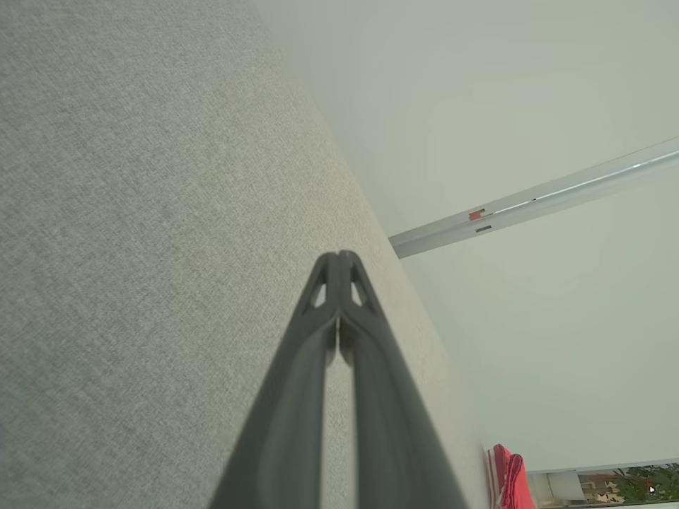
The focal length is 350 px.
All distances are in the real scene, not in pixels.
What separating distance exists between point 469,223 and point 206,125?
0.72 metres

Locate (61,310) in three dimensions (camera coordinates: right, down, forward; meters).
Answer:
(-0.114, 0.023, 0.135)

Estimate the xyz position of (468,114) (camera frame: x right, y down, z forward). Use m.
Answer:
(0.259, -0.283, 0.688)

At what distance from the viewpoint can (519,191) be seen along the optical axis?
76.1 centimetres

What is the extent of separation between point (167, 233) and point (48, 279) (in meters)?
0.06

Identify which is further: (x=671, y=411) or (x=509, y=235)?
(x=671, y=411)

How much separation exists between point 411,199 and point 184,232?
684mm

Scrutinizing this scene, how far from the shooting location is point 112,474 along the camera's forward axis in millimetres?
140

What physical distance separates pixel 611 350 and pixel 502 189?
59.4 centimetres

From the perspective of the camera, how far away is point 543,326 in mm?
954

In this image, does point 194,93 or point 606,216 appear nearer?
point 194,93

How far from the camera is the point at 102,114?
16.9 centimetres

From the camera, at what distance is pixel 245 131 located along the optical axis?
0.27 meters

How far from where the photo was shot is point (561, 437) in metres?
1.20

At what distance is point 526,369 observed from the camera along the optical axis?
3.456 ft

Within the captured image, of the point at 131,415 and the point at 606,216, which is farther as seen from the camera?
the point at 606,216

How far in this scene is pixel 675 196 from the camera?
71.0 centimetres

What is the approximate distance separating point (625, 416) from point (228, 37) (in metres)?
1.45

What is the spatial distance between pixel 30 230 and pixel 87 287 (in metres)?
0.03

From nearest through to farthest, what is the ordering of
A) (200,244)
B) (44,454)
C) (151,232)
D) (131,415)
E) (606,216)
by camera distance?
1. (44,454)
2. (131,415)
3. (151,232)
4. (200,244)
5. (606,216)

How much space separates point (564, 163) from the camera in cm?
71.2

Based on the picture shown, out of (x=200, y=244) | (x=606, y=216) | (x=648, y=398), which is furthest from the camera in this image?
(x=648, y=398)

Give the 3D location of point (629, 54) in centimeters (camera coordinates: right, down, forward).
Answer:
(51.0, -35.2, 58.7)
